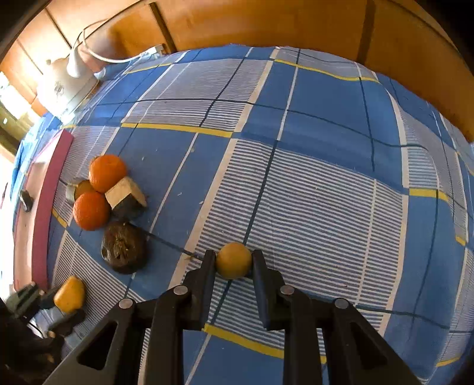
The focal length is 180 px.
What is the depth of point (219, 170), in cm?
15.0
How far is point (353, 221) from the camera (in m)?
0.12
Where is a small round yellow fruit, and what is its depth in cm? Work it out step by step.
Pixel: (234, 257)
Edge pixels: (233, 242), (233, 279)
Span in the image = 279 - 242 = 37 px
Real span ≈ 2.4 cm
Depth = focal length * real span / span in the image = 180 * 2.4 / 37 = 11.7 cm
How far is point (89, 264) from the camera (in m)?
0.14
